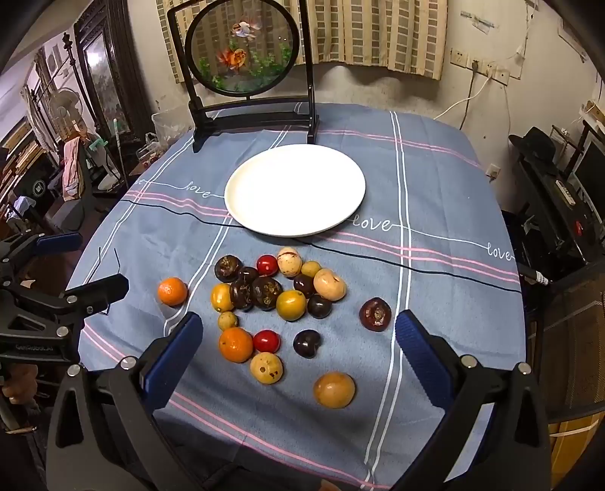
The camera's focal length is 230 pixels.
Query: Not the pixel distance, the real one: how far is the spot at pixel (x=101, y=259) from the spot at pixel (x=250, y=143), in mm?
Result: 478 millimetres
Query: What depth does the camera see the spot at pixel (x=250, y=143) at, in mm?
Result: 566 millimetres
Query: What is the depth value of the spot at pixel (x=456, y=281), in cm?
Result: 28 centimetres
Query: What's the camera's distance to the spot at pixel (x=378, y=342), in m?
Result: 0.27 metres
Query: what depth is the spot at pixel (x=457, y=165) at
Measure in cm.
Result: 43 centimetres
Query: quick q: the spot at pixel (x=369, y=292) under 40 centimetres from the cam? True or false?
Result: True
